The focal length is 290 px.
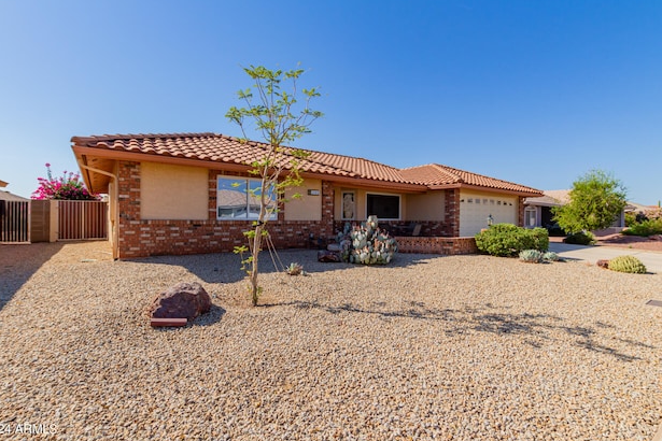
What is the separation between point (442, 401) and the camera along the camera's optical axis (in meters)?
2.53

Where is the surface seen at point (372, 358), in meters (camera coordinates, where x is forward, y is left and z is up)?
(3.23, -0.46, -1.54)

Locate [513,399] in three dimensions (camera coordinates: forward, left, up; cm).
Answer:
(260, -162, -158)

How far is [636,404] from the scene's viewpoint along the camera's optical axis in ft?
8.53

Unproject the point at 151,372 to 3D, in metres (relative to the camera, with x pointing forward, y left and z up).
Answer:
(2.82, 1.76, -1.49)

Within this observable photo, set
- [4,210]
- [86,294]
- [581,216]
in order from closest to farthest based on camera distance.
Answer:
[86,294] < [4,210] < [581,216]

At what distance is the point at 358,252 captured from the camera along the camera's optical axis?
8.71 meters

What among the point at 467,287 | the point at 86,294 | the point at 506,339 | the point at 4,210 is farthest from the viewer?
the point at 4,210

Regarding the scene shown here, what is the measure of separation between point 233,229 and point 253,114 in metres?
5.76

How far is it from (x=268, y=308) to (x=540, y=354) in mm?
3743

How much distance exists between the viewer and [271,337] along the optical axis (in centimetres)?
367

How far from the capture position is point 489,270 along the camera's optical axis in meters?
8.44

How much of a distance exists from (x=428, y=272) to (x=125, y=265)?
7960 mm

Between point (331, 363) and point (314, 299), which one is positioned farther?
point (314, 299)

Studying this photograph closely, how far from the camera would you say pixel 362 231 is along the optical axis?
9411 mm

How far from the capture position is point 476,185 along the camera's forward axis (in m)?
14.7

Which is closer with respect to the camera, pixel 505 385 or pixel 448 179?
pixel 505 385

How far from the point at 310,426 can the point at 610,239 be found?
26197 millimetres

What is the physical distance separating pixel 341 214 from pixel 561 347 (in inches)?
435

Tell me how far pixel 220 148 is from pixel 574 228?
72.0 ft

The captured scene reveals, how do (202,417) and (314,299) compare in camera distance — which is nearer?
(202,417)

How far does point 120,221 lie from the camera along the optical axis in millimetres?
8206

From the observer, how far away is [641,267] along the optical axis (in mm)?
8626
